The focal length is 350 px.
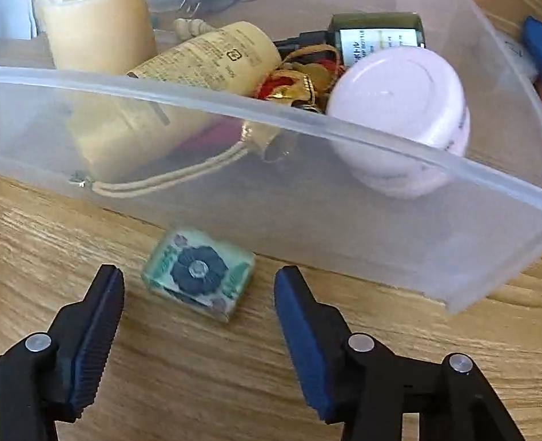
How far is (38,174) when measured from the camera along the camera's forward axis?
5.08 inches

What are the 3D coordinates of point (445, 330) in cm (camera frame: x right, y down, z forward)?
(7.6, 4.7, 13.2)

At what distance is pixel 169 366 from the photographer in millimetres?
112

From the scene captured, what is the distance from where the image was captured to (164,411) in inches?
4.08

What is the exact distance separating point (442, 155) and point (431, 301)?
86 millimetres

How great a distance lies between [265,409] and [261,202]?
71mm

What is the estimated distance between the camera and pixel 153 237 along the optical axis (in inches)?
5.43

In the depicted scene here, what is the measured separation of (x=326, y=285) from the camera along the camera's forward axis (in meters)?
0.138

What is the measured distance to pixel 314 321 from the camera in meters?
0.095

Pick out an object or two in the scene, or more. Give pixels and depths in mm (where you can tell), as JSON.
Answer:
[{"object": "tall cream candle", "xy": [94, 19], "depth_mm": 121}, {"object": "clear plastic box", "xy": [374, 146]}, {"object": "round pink tin", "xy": [402, 110], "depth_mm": 123}]

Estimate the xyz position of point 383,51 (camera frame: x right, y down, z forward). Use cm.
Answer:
(5.3, -7.1, 13.7)

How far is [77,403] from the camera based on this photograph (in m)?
0.059

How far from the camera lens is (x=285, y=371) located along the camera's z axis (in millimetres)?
117

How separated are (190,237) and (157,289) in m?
0.022

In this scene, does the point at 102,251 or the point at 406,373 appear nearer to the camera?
the point at 406,373

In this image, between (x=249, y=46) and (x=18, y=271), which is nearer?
(x=18, y=271)

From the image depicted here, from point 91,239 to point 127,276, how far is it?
0.94 inches

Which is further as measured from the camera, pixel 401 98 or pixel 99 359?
pixel 401 98
